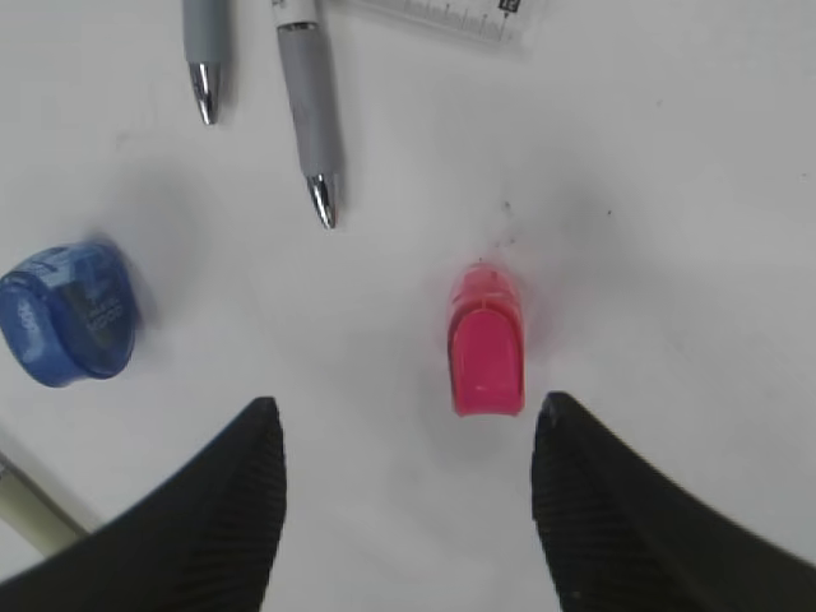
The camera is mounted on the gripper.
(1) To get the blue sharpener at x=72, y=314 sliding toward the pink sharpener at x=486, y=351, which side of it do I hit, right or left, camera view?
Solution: left
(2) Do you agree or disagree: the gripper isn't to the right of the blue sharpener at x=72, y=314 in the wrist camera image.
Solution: disagree
